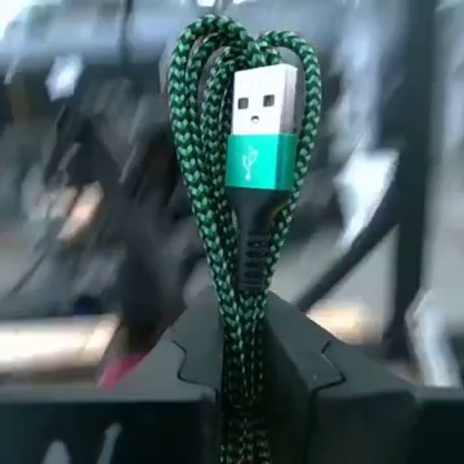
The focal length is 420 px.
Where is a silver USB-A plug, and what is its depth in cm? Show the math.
Location: (264, 84)
Edges: (264, 67), (264, 134)
Size in the image = 134 − 67 = 67 px
True size ≈ 1.4 cm
Depth = focal length × true size / size in the image = 420 × 1.4 / 67 = 8.8 cm
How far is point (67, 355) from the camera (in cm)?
67.3
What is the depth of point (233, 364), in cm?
8.4
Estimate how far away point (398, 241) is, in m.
0.517
